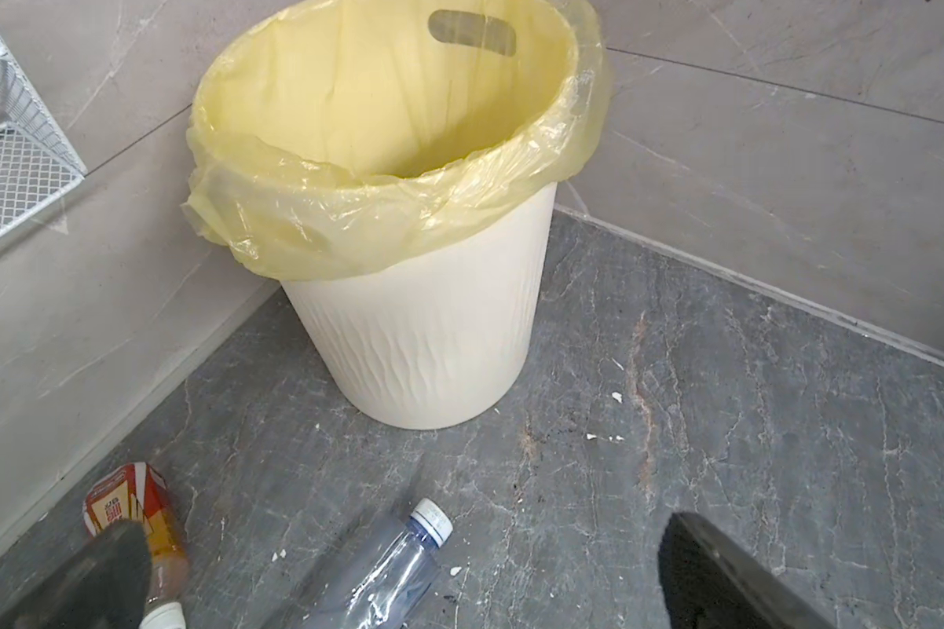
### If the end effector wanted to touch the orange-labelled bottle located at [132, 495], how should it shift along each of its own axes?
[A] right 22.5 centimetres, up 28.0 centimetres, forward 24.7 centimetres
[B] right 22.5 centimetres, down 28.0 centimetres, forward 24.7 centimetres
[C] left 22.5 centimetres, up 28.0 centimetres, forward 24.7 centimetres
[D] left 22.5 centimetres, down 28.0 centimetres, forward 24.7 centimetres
D

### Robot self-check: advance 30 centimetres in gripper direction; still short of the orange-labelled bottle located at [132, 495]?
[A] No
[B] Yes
A

